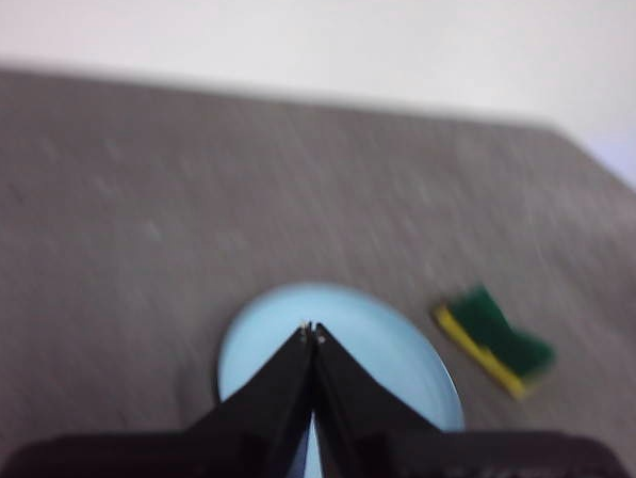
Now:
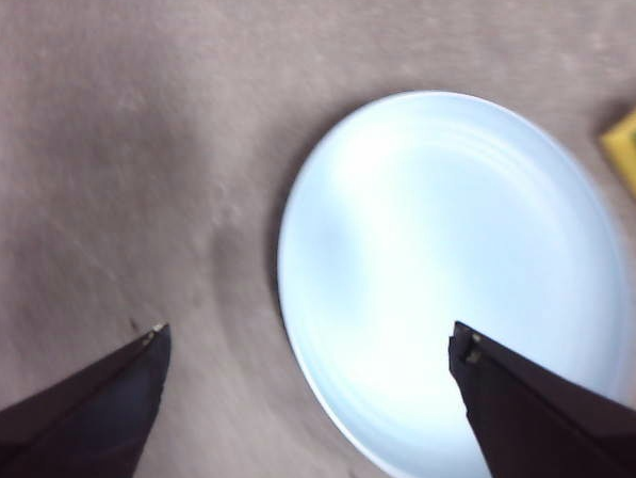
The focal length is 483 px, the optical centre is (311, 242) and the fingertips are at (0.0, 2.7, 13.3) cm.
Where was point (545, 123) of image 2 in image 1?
[395, 304]
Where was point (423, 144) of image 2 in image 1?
[312, 312]
